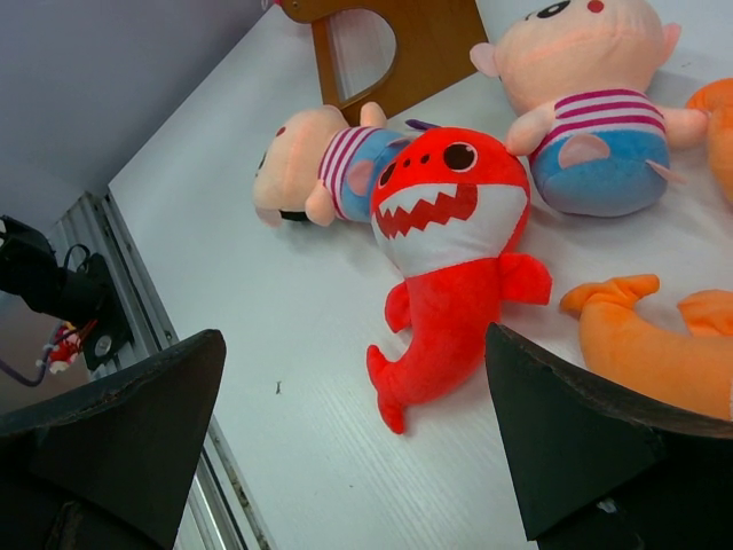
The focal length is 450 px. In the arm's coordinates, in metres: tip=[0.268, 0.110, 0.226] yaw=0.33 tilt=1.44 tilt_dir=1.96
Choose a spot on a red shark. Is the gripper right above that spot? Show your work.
Red shark: pixel (451, 197)
Spot straight below the gripper: (495, 449)
Gap right in the image ≈ 0.016 m (measured parallel to the ground, though from here the point appears left of the landing spot)
Gap up in the image ≈ 0.136 m
Image right, in the arm's axes = (cos(yaw), sin(yaw)) = (cos(0.33), sin(0.33)) = (0.946, 0.324)
Image up, in the arm's axes = (-sin(yaw), cos(yaw)) = (-0.324, 0.946)
Move = gap right · image right + gap up · image up = 0.016 · (0.946, 0.324) + 0.136 · (-0.324, 0.946) = (-0.029, 0.134) m
New position = tip + move = (0.268, 0.110) + (-0.029, 0.134) = (0.239, 0.244) m
Length of the move = √((-0.029)² + 0.134²) = 0.137 m
Lined up (within 0.02 m)? 0.137 ≥ 0.02, so no
